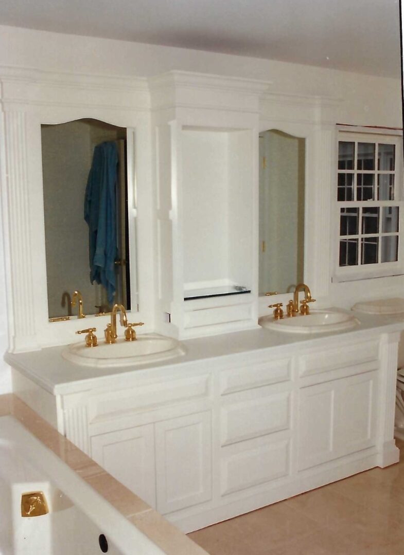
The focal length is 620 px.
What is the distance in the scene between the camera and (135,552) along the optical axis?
1.55 m

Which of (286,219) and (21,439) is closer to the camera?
(21,439)

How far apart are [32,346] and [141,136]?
3.27 ft

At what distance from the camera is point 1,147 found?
2.37 m

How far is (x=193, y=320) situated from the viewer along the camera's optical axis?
8.90 feet

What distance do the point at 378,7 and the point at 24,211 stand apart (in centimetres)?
152

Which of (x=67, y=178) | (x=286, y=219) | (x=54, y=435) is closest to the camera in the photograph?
(x=54, y=435)

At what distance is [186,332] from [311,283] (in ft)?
3.04

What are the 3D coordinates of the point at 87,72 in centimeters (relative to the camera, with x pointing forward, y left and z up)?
(249, 46, 82)

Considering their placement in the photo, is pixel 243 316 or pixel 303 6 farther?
pixel 243 316

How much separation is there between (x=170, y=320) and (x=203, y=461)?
0.61 metres

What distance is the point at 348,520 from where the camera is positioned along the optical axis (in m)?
2.59

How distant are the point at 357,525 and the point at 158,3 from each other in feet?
7.07

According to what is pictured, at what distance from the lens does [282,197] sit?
10.4ft

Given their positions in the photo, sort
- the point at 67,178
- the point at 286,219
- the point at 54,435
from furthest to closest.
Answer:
the point at 286,219 > the point at 67,178 > the point at 54,435

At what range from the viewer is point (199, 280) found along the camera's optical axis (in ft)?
9.60

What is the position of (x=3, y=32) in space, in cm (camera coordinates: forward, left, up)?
(236, 75, 93)

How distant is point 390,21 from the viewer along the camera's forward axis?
2.38 metres

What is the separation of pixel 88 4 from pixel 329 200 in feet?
5.38

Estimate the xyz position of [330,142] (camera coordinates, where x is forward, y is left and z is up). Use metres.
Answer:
(3.24, -0.67, 0.71)

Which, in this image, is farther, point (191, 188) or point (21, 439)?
point (191, 188)

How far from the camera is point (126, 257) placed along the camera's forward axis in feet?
8.95

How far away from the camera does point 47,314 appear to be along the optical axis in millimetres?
2545
